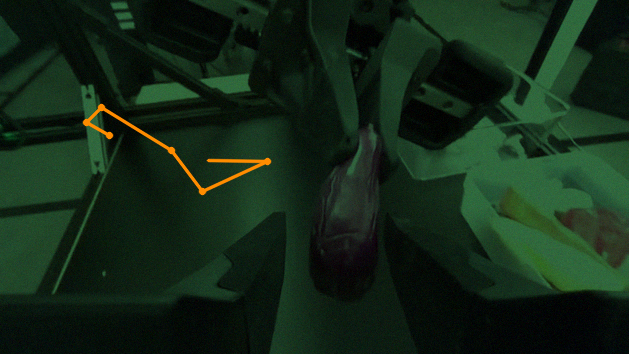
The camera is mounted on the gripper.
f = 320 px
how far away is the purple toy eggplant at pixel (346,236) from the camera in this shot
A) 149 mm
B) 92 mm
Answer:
B)
